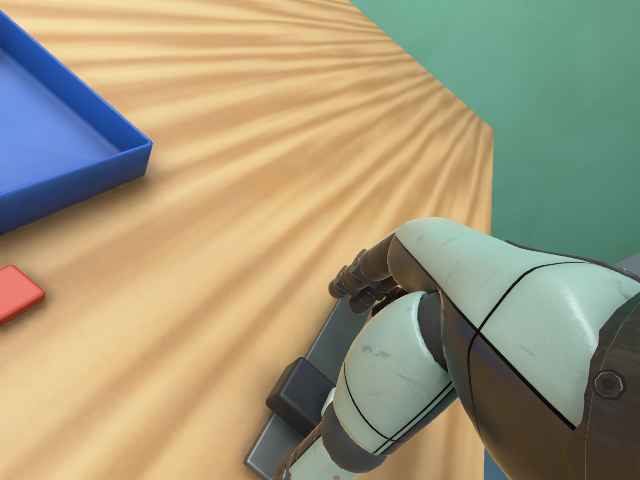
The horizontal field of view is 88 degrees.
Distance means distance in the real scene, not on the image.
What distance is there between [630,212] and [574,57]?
869 mm

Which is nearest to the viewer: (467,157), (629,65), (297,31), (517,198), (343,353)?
(343,353)

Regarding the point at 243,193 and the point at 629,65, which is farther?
the point at 629,65

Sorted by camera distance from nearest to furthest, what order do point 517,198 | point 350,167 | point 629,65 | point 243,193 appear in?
point 243,193, point 350,167, point 629,65, point 517,198

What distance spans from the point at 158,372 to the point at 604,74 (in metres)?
2.14

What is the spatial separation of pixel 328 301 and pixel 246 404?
0.10 m

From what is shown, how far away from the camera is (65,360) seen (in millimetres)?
153

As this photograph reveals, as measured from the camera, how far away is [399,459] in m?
0.21

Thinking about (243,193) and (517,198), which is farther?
(517,198)

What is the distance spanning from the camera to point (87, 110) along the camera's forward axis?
228 millimetres

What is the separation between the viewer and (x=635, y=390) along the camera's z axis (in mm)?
41

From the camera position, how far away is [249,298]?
0.22 m

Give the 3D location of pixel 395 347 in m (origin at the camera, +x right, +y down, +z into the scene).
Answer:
(0.019, 0.028, 0.085)

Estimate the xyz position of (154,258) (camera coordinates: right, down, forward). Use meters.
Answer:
(-0.102, 0.011, 0.205)

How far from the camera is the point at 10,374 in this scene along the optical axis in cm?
14.1

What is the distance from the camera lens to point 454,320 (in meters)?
0.07

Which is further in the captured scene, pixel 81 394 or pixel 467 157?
pixel 467 157

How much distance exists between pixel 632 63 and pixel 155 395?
2168mm

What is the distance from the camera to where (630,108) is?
1.57m

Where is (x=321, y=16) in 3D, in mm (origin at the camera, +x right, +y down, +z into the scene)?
(3, -509, 757)

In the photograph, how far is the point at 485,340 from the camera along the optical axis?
0.06 meters

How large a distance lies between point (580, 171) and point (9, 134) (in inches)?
88.24

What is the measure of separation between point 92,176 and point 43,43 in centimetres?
16.2
